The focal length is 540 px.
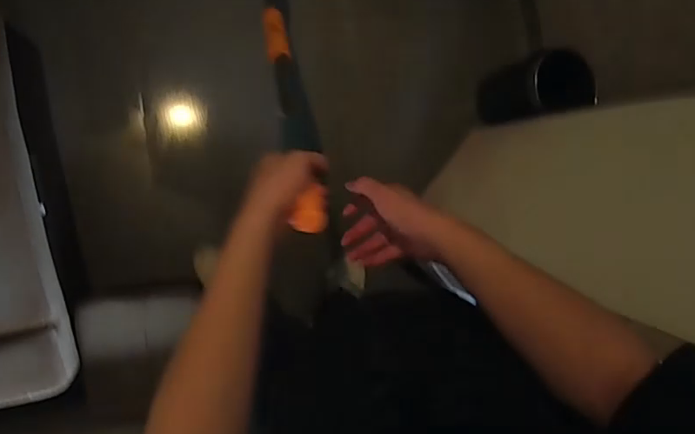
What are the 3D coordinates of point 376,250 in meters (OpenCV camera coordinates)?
(0.033, 0.039, 0.617)

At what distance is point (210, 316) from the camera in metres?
0.425

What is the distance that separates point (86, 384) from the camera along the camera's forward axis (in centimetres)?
107.4

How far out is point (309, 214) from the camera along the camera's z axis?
534mm

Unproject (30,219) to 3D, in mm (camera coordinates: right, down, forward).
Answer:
(-632, -16, 947)

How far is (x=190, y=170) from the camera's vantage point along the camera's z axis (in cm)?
153.6

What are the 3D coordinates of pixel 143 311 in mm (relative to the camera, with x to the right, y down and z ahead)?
(-456, 204, 1125)

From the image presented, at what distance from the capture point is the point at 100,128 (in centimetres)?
134.4

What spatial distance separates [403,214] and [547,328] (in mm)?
192

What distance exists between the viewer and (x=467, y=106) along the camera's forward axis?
1524mm

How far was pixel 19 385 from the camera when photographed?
0.921m

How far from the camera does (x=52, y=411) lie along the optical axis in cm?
101.6

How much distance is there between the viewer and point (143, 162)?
1.405 meters
